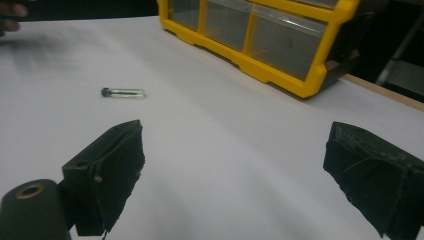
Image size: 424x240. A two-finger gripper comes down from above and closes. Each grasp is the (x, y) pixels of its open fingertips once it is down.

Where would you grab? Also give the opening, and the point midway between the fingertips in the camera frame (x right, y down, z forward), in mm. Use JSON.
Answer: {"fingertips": [[124, 106], [133, 84]], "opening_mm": 54, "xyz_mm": [-106, -32, 279]}

